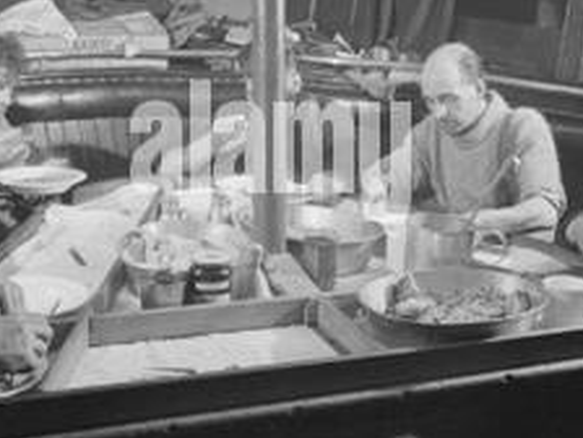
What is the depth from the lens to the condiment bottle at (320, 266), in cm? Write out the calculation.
Opposite edges: (323, 234), (322, 291)
True size across the line of sight ≈ 13.8 cm
Apparent size = √((323 - 322)² + (291 - 234)²) = 57 px
Focal length ≈ 910 px
Distance = focal length × true size / apparent size = 910 × 13.8 / 57 = 220.3 cm
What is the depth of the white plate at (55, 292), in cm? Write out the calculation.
Opposite edges: (15, 284), (88, 290)
True size across the line of sight ≈ 16.5 cm
Apparent size = √((88 - 15)² + (290 - 284)²) = 73 px
Distance = focal length × true size / apparent size = 910 × 16.5 / 73 = 205.7 cm
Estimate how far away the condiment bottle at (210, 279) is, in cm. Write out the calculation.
Opposite edges: (209, 248), (209, 304)
True size across the line of sight ≈ 12.4 cm
Apparent size = 304 - 248 = 56 px
Distance = focal length × true size / apparent size = 910 × 12.4 / 56 = 201.5 cm
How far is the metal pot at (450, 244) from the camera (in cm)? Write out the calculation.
Opposite edges: (407, 240), (507, 240)
True size across the line of sight ≈ 24.4 cm
Apparent size = 507 - 407 = 100 px
Distance = focal length × true size / apparent size = 910 × 24.4 / 100 = 222.0 cm
